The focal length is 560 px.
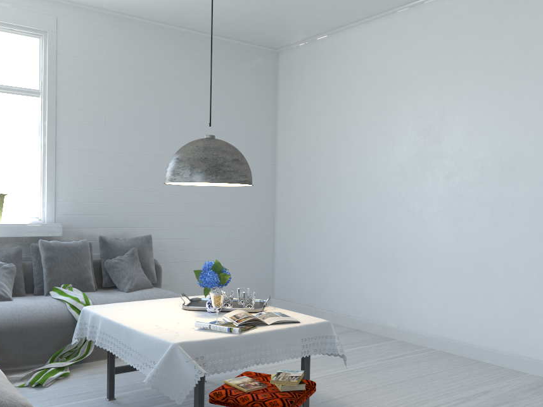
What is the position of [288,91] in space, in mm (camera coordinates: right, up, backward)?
(238, 1556, -7860)

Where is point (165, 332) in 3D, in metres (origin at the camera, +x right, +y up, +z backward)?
(-0.61, -0.75, -3.23)

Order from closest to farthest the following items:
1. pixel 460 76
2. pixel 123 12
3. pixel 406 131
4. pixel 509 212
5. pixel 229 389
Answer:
pixel 229 389
pixel 509 212
pixel 460 76
pixel 406 131
pixel 123 12

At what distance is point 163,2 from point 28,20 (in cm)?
144

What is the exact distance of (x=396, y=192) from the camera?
6258 millimetres

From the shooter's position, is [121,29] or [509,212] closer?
[509,212]

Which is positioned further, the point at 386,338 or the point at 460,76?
the point at 386,338

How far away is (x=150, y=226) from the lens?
6929 mm

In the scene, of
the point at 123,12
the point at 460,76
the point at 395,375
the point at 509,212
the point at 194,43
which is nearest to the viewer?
the point at 395,375

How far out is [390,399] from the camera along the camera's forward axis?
422 centimetres

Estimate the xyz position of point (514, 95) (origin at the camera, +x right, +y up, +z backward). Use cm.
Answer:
(223, 99, -518)

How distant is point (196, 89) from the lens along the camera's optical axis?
7312 mm

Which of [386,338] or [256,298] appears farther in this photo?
[256,298]

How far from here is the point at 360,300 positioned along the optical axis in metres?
6.66

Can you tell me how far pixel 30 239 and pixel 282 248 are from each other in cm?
331

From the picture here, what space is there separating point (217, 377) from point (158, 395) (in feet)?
2.04

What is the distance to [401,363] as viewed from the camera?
5231mm

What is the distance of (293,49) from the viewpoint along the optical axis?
778cm

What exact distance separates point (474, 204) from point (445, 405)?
7.00 ft

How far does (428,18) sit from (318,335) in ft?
13.0

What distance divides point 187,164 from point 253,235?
173 inches

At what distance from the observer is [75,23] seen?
6.38m

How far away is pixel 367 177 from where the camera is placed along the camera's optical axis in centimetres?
662
